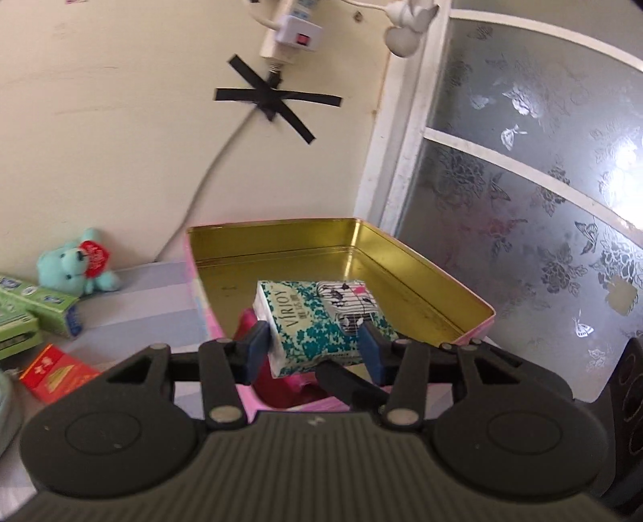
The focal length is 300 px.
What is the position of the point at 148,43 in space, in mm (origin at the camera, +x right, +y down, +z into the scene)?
(-205, -268, 257)

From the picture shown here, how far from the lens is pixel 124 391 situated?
0.062 meters

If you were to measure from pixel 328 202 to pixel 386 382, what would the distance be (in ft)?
1.702

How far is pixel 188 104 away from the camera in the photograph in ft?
1.112

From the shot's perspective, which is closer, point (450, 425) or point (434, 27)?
point (450, 425)

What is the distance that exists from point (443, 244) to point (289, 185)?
1.040 feet

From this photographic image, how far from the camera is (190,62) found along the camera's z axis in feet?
1.009

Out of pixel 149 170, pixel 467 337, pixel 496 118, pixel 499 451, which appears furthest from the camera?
pixel 496 118

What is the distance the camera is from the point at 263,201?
49.5 centimetres

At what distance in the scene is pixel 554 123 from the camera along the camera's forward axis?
1.081 feet

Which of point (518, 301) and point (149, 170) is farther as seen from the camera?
point (518, 301)

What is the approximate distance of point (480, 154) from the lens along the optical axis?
45.4 cm

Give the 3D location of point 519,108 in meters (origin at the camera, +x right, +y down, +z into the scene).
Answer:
(0.349, -0.255, 0.372)

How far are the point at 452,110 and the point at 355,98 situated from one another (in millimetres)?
188

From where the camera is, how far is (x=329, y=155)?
536mm

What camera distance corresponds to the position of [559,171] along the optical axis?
1.132ft

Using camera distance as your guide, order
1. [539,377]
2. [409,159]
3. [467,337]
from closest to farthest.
[539,377] < [467,337] < [409,159]

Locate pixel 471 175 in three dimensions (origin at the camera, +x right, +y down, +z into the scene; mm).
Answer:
(288, -152, 479)

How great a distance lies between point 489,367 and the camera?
0.260ft

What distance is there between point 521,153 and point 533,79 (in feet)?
0.464

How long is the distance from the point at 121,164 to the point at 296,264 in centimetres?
30.8

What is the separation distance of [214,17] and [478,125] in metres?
0.464
